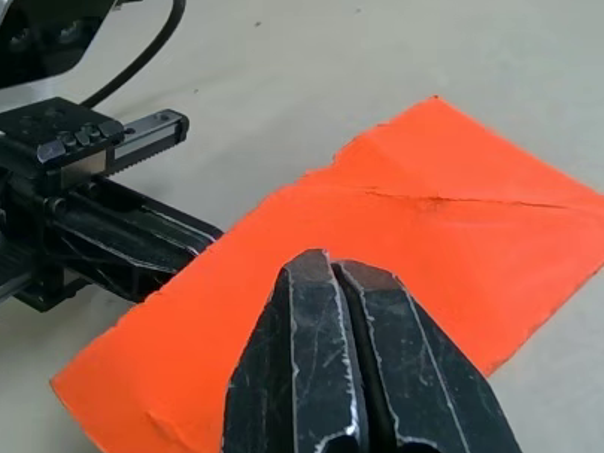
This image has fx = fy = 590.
Can you tell me which is farther away, the spot at 136,212 or the spot at 328,225?
=> The spot at 136,212 is the farther one.
distance from camera to the spot at 521,151 (millimeters)?
=> It's 163 millimetres away.
I'd like the distance from the camera to the spot at 260,419. Answer in millimeters.
=> Maybe 64 millimetres.
